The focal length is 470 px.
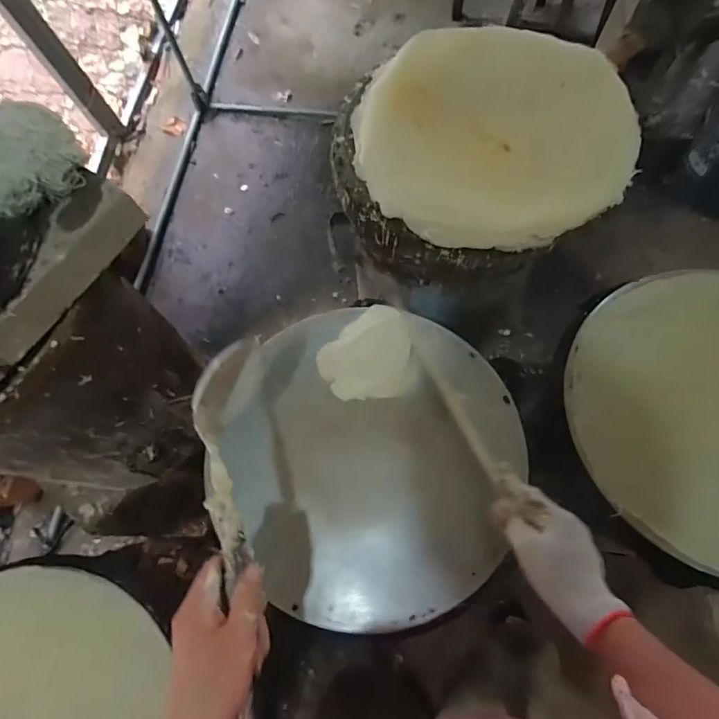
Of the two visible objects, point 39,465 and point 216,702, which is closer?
point 216,702

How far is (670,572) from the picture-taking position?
54.3 centimetres

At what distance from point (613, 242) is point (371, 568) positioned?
4.609 ft

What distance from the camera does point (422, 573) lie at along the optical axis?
0.532m

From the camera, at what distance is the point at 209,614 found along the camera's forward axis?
34.1cm

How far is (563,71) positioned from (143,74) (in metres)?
1.923

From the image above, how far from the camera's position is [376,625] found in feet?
1.696

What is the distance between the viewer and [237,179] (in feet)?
5.551

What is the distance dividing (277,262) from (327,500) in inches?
45.59

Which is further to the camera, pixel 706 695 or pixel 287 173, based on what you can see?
pixel 287 173

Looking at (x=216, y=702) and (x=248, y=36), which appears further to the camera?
(x=248, y=36)

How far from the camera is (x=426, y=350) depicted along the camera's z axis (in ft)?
2.015

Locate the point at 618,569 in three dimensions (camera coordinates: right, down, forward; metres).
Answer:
(0.610, 0.495, 1.106)

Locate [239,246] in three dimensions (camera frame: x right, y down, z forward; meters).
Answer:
(-0.416, -0.392, 1.623)

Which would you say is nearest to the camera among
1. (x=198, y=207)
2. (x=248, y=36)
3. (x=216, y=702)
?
(x=216, y=702)

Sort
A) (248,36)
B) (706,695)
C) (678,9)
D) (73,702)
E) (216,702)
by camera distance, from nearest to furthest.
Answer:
(216,702) → (706,695) → (73,702) → (678,9) → (248,36)

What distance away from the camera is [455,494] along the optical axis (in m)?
0.552

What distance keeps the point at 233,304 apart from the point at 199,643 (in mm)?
1324

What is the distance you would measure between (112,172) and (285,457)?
1721 millimetres

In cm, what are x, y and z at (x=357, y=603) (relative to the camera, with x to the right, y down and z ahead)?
(-0.3, 27.4, 52.6)

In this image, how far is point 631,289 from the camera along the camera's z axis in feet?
2.076

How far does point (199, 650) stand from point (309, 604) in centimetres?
21.6

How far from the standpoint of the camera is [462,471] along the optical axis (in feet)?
1.827
